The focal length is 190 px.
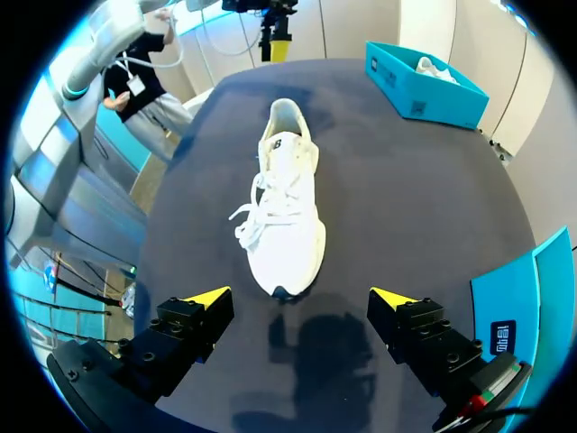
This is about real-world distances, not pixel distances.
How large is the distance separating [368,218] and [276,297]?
7.08 inches

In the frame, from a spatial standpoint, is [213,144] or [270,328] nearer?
[270,328]

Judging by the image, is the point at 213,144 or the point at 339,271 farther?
the point at 213,144

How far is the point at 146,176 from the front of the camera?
166.6cm

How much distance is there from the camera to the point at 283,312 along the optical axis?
0.239m

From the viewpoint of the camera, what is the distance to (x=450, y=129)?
1.192 feet

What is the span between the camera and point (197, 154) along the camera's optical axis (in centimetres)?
41.2

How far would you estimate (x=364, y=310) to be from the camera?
0.226 metres

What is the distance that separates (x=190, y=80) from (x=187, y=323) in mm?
2571

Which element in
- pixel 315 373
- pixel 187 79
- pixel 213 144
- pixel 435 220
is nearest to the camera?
pixel 315 373

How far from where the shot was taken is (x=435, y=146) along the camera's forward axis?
33.8 centimetres

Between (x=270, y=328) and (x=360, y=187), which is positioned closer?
(x=270, y=328)

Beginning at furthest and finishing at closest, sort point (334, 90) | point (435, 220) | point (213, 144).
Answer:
point (334, 90), point (213, 144), point (435, 220)

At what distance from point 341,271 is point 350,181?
0.156m

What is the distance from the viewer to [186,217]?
32.9 centimetres

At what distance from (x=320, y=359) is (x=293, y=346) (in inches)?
1.61

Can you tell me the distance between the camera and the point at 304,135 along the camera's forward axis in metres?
0.275

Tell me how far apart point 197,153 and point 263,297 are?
38.8cm

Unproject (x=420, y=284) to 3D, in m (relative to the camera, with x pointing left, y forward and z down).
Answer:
(-0.175, 0.228, 0.092)

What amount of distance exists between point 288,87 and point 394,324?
26.05 inches

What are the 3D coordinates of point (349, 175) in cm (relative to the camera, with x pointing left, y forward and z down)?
(-8.6, 32.4, -8.3)

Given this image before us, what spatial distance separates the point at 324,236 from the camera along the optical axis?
270 millimetres

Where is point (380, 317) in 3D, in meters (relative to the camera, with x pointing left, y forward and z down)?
(-0.045, 0.092, 0.055)
